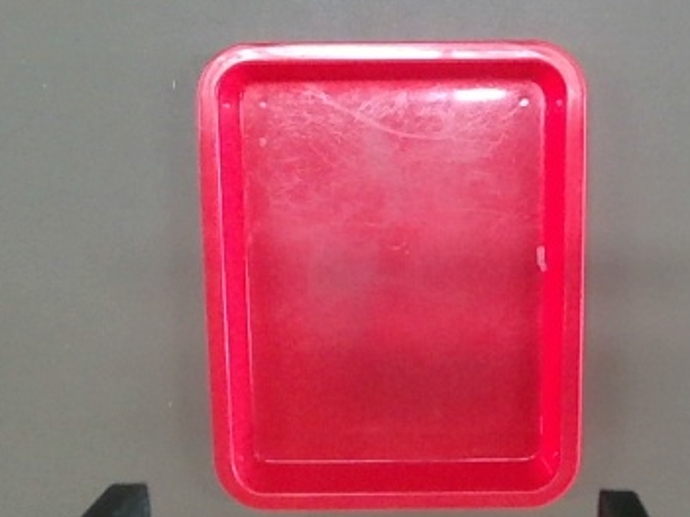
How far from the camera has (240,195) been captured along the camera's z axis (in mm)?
561

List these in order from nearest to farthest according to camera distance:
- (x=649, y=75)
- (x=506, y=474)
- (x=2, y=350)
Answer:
(x=649, y=75)
(x=506, y=474)
(x=2, y=350)

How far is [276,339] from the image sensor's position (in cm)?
57.9

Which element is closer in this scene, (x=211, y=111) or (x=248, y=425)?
(x=211, y=111)

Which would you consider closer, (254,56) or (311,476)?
(254,56)

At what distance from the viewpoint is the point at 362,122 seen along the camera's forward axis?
1.788 feet

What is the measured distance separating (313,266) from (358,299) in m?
0.041

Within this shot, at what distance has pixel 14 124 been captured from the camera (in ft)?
1.887

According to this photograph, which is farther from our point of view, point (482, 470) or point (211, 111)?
point (482, 470)

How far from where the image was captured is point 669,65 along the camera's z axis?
1.685 feet

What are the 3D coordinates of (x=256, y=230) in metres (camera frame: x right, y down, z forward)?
(-0.063, -0.021, 0.567)

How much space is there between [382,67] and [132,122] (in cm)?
18.6

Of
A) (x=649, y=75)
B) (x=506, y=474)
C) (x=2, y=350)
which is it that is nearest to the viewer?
(x=649, y=75)

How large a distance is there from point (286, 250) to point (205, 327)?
0.085 metres

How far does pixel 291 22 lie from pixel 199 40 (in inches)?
2.65

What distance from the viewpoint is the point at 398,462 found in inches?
22.97

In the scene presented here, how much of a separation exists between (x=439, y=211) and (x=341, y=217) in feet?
0.235

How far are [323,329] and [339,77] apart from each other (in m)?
0.184

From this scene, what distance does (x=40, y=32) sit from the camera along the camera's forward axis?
22.12 inches

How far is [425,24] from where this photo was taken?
0.529m

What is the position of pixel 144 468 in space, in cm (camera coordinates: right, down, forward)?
(-15.2, 16.1, 60.9)

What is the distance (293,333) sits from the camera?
0.577 meters

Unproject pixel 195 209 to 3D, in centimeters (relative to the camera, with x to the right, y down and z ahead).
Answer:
(-10.8, -3.6, 57.1)
